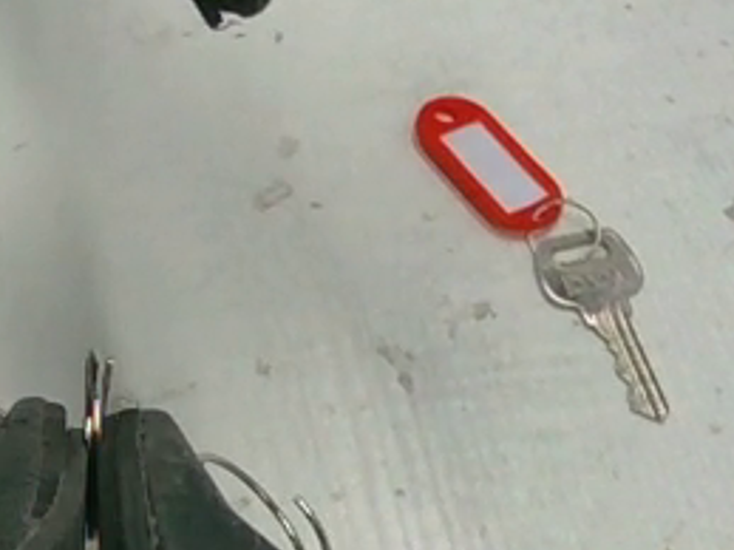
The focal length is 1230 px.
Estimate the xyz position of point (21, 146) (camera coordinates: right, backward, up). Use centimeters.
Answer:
(-9.8, -34.0, 3.7)

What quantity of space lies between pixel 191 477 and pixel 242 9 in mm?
73

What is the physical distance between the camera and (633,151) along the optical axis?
1.148ft

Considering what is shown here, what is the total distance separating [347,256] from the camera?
32.7 centimetres

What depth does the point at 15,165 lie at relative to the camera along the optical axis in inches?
13.21

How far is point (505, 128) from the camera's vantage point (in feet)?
1.153

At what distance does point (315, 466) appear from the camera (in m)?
0.297

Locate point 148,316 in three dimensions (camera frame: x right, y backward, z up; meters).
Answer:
(-0.057, -0.314, -0.011)

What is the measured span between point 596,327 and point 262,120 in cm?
10.6

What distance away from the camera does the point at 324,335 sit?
315 millimetres

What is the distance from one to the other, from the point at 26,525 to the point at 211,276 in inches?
8.82

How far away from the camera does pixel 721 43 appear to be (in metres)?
0.371

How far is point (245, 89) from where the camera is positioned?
354mm

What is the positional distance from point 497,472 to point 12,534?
213 millimetres

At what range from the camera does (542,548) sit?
0.954ft

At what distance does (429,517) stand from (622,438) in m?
0.050

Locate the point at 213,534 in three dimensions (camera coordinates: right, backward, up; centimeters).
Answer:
(-1.2, -9.9, -2.1)
